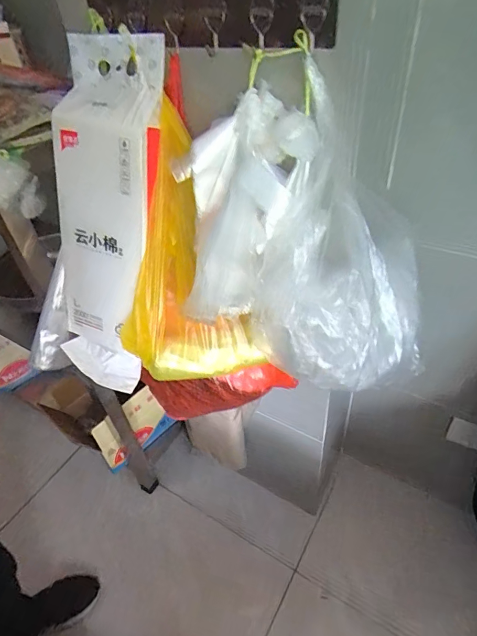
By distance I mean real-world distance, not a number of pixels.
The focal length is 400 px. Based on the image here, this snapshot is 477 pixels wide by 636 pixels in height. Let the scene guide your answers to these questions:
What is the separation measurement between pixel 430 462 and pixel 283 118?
99.0cm

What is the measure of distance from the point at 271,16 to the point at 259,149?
13.0 centimetres

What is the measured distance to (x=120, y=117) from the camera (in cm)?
52.7

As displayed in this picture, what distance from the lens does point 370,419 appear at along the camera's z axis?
3.724 ft

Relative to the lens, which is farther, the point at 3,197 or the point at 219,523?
the point at 219,523

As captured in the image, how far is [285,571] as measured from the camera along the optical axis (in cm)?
113.6

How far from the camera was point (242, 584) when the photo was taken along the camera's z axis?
113.1 centimetres

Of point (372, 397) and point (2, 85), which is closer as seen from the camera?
point (2, 85)

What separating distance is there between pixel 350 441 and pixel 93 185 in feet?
3.369

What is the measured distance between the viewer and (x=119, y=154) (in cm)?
52.7

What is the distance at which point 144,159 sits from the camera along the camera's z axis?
529 mm

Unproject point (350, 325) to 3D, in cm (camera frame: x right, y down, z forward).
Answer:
(12.0, 0.8, 43.0)

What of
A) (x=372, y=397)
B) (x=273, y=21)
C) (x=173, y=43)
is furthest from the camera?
(x=372, y=397)

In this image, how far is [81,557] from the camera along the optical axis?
1155mm

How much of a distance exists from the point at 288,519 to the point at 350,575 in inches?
8.48

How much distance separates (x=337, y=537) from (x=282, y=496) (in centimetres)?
19.1

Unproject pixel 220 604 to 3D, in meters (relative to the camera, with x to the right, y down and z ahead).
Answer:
(-0.048, 0.785, 1.100)

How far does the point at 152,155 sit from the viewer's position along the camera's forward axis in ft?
1.753

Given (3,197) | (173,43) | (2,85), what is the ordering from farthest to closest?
(2,85) → (3,197) → (173,43)

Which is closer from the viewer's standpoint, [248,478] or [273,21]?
[273,21]

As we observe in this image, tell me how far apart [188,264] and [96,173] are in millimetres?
177

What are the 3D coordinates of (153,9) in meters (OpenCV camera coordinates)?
(-0.103, -0.376, 0.489)

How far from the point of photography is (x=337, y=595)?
1081 mm
